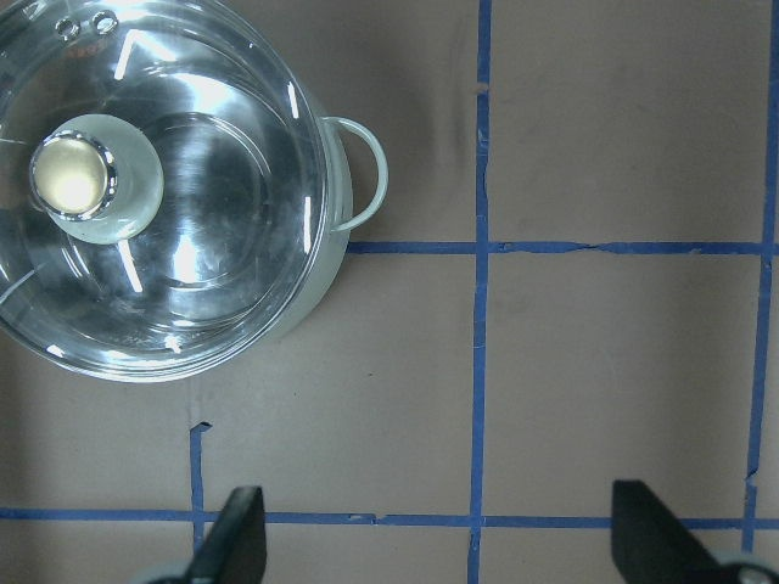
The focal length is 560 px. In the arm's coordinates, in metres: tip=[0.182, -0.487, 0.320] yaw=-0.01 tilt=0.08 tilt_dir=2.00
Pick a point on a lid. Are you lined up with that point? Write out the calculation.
Lid: pixel (195, 256)
Spot straight below the gripper: (420, 352)
Offset right in the image ≈ -0.154 m
Offset up in the image ≈ 0.079 m
Image right, in the arm's axes = (cos(yaw), sin(yaw)) = (cos(-0.01), sin(-0.01)) = (1.000, -0.010)
Image up, in the arm's axes = (-sin(yaw), cos(yaw)) = (0.010, 1.000)
Move = offset right × image right + offset up × image up = -0.154 × (1.000, -0.010) + 0.079 × (0.010, 1.000) = (-0.153, 0.081) m
Goal = tip + move = (0.182, -0.487) + (-0.153, 0.081) = (0.029, -0.406) m
Distance to move = √((-0.153)² + 0.081²) = 0.173 m
Lined up (within 0.02 m)? 0.173 ≥ 0.02, so no
